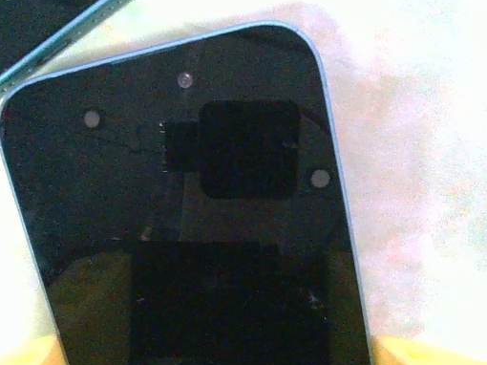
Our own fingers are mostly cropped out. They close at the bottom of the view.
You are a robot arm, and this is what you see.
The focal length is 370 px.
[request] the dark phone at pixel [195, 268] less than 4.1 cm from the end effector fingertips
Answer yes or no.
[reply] Yes.
